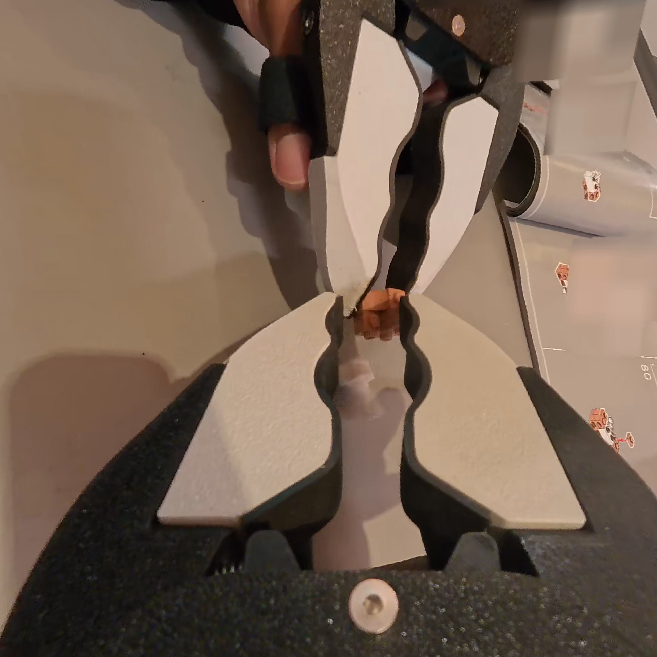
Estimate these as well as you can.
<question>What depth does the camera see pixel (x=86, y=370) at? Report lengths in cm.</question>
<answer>15.5 cm</answer>
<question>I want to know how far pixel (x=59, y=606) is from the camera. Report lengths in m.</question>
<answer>0.057 m</answer>
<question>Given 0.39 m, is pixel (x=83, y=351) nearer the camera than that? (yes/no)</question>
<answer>yes</answer>
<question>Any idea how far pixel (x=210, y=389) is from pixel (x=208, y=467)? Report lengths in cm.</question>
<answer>2.1 cm</answer>
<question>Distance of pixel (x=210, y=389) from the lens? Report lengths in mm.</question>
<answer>90 mm</answer>
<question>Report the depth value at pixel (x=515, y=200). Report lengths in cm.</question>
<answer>26.7 cm</answer>
